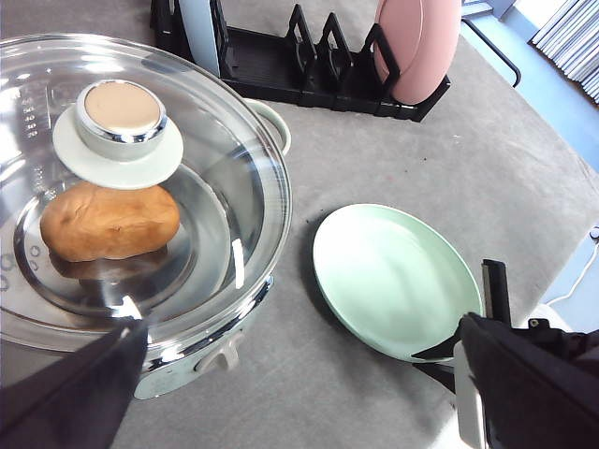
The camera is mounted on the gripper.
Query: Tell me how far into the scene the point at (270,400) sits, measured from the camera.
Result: 37.7 centimeters
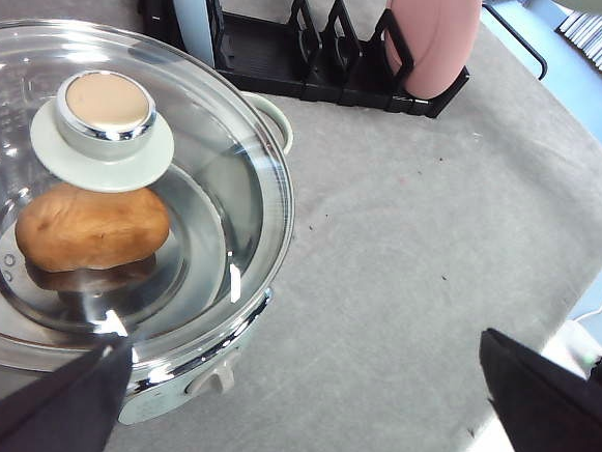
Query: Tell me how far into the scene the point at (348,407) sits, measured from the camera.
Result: 40.9 centimeters
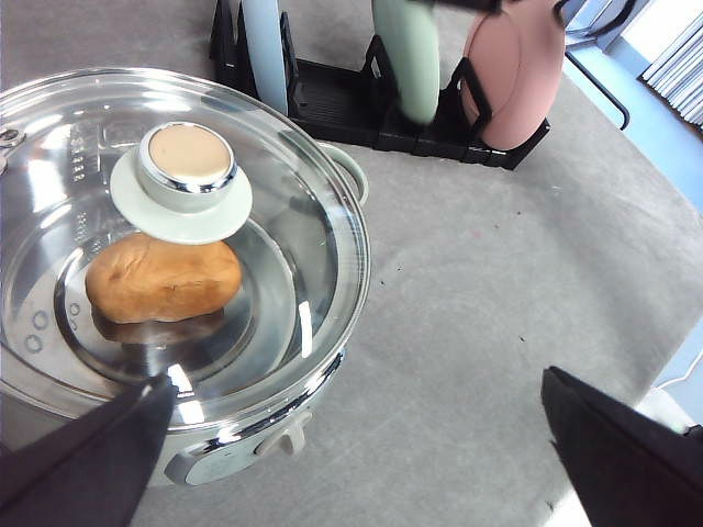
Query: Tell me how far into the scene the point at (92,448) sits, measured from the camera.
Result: 9.0 centimeters
